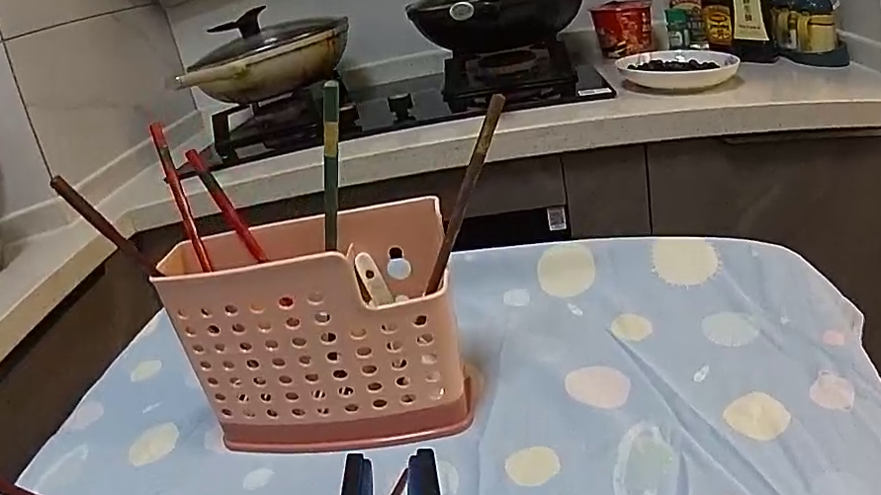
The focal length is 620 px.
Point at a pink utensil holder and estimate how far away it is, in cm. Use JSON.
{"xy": [298, 366], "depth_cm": 39.3}
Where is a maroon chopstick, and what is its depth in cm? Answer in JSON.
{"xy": [188, 218], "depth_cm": 41.9}
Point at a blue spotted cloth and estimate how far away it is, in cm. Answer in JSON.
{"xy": [687, 442], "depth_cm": 34.8}
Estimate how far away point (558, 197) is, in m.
0.836
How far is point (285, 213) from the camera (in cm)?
91.1
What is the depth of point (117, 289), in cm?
91.6
